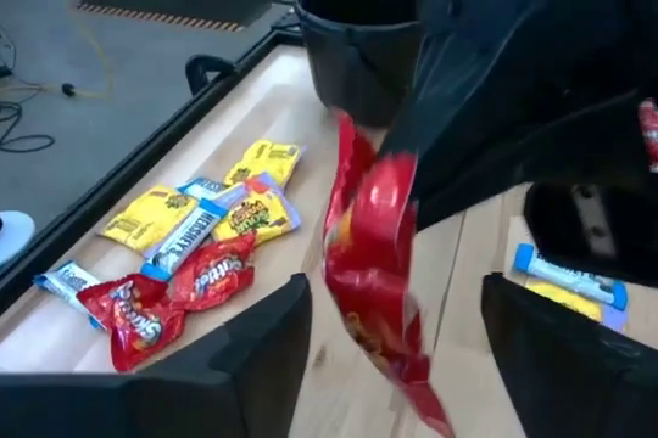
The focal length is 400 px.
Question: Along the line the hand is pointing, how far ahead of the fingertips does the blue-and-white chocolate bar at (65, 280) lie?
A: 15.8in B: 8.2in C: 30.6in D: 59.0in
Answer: B

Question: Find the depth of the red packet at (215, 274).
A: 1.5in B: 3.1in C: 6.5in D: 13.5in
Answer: D

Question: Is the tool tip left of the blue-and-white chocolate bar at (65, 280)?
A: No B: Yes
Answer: A

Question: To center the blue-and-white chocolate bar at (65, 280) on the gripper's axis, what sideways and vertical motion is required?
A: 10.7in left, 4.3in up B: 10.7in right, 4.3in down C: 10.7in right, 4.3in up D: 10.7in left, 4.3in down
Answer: D

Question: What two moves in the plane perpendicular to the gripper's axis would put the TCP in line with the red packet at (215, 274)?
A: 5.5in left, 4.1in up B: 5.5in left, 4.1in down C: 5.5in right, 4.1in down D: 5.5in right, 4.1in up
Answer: B

